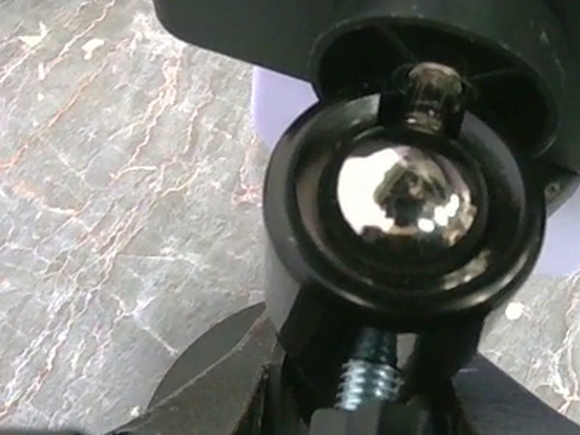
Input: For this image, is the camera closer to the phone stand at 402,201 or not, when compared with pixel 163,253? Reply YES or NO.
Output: YES.
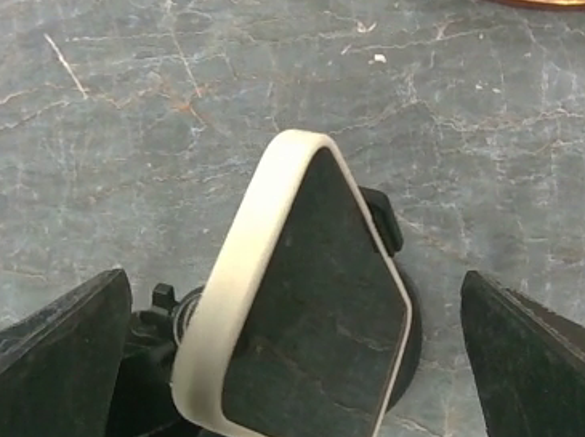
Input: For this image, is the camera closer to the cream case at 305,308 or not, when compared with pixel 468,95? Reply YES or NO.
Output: YES.
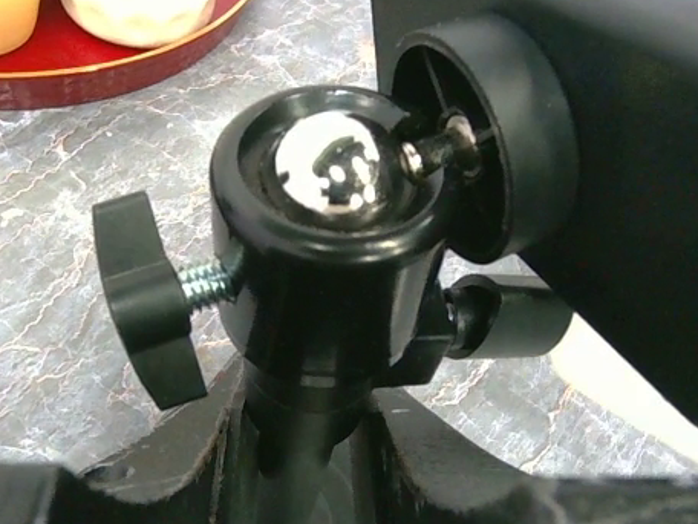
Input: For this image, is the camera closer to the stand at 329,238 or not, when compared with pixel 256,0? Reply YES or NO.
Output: YES.
